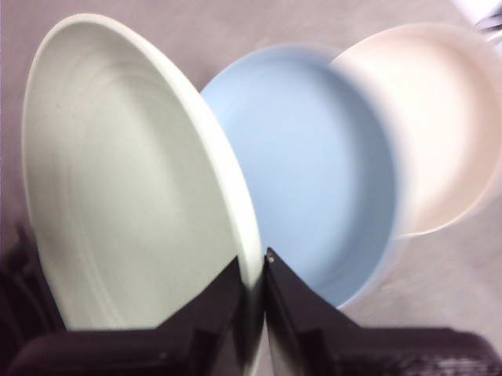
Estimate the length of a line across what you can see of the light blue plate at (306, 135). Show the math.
Real span ≈ 18.2 cm
Opposite edges: (268, 49), (363, 285)
Apparent span = √((363 - 268)² + (285 - 49)²) = 254 px
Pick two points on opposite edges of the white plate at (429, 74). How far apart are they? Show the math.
Real span ≈ 18.1 cm
Opposite edges: (402, 27), (475, 206)
Apparent span = √((475 - 402)² + (206 - 27)²) = 193 px
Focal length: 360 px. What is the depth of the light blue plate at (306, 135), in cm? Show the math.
Distance from the camera = focal length · real span / apparent span = 360 · 18.2 / 254 = 25.8 cm
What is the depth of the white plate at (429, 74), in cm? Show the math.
Distance from the camera = focal length · real span / apparent span = 360 · 18.1 / 193 = 33.8 cm
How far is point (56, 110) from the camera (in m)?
0.19
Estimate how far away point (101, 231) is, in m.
0.21
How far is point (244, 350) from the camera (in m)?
0.11
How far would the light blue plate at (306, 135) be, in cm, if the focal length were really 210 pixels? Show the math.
Distance from the camera = focal length · real span / apparent span = 210 · 18.2 / 254 = 15.0 cm
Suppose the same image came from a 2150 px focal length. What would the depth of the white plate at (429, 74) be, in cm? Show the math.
Distance from the camera = focal length · real span / apparent span = 2150 · 18.1 / 193 = 201.6 cm
